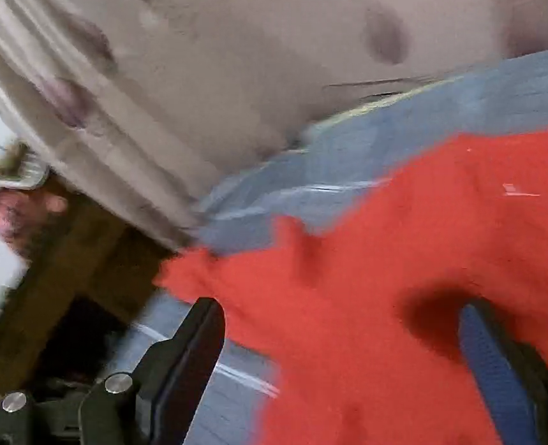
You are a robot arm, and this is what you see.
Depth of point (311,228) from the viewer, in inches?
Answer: 15.6 inches
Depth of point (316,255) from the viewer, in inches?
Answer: 13.2 inches
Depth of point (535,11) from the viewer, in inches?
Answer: 9.9 inches
